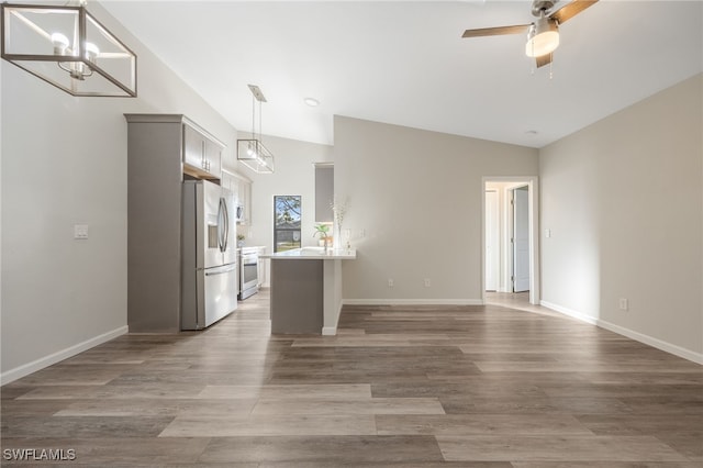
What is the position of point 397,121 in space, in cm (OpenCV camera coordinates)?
(71, -176, 503)

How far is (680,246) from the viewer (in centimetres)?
294

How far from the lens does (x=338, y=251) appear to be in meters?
4.48

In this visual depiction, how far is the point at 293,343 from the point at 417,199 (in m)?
3.03

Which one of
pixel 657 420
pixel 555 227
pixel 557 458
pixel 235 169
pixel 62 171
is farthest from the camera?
pixel 235 169

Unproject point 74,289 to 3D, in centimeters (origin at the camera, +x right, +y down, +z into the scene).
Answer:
(-254, 51, 295)

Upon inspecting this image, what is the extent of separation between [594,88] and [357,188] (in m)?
3.12

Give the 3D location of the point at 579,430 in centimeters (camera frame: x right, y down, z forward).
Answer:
(127, 110, 180)

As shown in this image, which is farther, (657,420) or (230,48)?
(230,48)

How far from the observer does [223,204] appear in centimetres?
423

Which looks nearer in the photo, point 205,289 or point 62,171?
point 62,171

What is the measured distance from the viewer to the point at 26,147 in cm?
251

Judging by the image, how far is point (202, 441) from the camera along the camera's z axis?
1.70m

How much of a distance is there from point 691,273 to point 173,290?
509cm

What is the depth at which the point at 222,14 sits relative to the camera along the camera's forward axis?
9.88ft

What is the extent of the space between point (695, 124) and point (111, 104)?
5571 millimetres

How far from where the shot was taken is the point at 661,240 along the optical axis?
3109 millimetres

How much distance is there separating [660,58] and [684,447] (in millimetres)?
2842

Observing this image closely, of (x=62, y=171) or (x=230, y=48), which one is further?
(x=230, y=48)

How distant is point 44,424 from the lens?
6.09ft

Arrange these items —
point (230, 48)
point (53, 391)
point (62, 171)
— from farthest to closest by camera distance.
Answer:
point (230, 48) → point (62, 171) → point (53, 391)

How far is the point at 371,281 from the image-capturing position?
5184 millimetres

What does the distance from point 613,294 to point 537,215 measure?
1790mm
